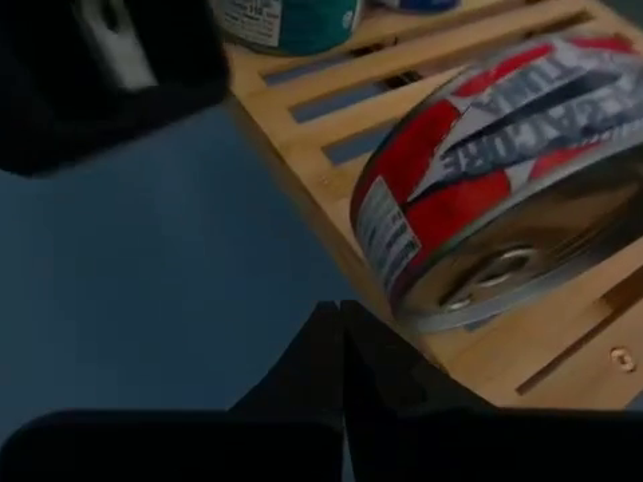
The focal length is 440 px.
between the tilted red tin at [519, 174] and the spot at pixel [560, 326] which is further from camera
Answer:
The spot at pixel [560, 326].
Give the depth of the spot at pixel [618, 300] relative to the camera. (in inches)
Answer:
6.7 inches.
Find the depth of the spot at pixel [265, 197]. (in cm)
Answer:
37.9 centimeters.
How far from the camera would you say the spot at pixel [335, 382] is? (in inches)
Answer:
2.6 inches.
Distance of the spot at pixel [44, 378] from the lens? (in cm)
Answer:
27.4 centimeters.
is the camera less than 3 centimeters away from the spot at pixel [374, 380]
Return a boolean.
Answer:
False
